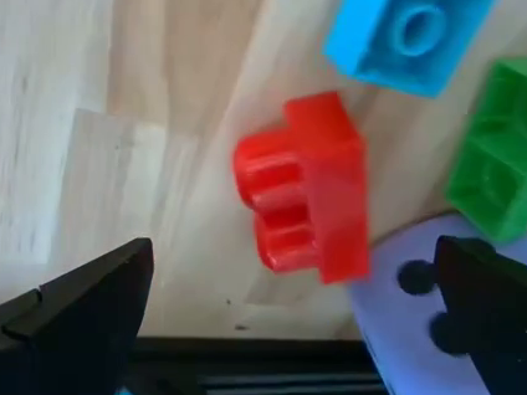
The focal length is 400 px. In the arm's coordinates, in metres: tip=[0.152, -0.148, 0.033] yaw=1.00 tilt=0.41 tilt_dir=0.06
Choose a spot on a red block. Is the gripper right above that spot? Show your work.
Red block: at (297, 162)
Where the gripper would land: (277, 204)
Offset right in the image ≈ 0.006 m
Offset up in the image ≈ 0.017 m
Image right, in the arm's axes = (cos(yaw), sin(yaw)) = (cos(1.00), sin(1.00)) = (0.540, 0.841)
Image up, in the arm's axes = (-sin(yaw), cos(yaw)) = (-0.841, 0.540)
Move = offset right × image right + offset up × image up = 0.006 × (0.540, 0.841) + 0.017 × (-0.841, 0.540) = (-0.011, 0.014) m
Target = tip + move = (0.152, -0.148) + (-0.011, 0.014) = (0.141, -0.134) m
Distance to move = √((-0.011)² + 0.014²) = 0.018 m
Lined up (within 0.02 m)? 0.018 < 0.02, so yes
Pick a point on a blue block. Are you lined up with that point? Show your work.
Blue block: at (415, 5)
Where the gripper would land: (277, 204)
Offset right in the image ≈ 0.037 m
Offset up in the image ≈ 0.056 m
Image right, in the arm's axes = (cos(yaw), sin(yaw)) = (cos(1.00), sin(1.00)) = (0.540, 0.841)
Image up, in the arm's axes = (-sin(yaw), cos(yaw)) = (-0.841, 0.540)
Move = offset right × image right + offset up × image up = 0.037 × (0.540, 0.841) + 0.056 × (-0.841, 0.540) = (-0.027, 0.061) m
Target = tip + move = (0.152, -0.148) + (-0.027, 0.061) = (0.125, -0.087) m
Distance to move = √((-0.027)² + 0.061²) = 0.067 m
Lined up (within 0.02 m)? 0.067 ≥ 0.02, so no
